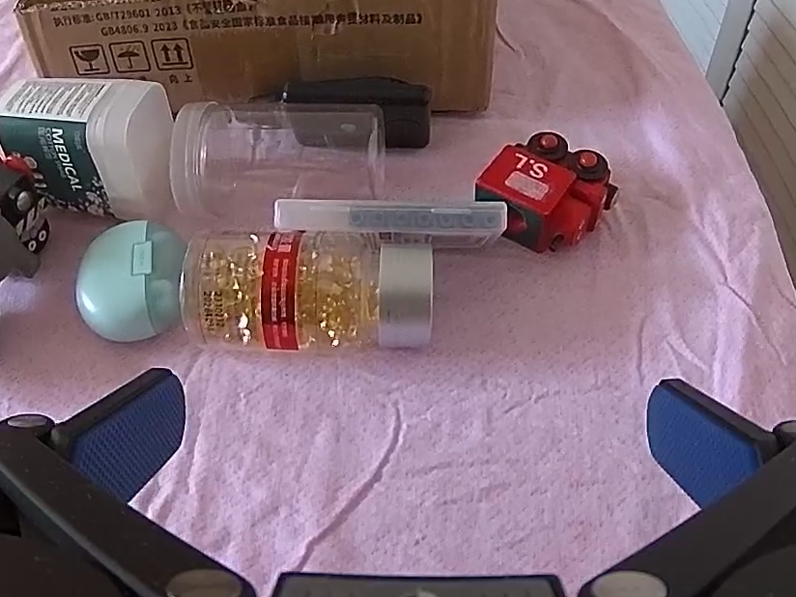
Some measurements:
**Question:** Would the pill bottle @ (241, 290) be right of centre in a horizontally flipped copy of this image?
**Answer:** yes

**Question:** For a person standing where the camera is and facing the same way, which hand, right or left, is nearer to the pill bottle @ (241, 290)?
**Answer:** left

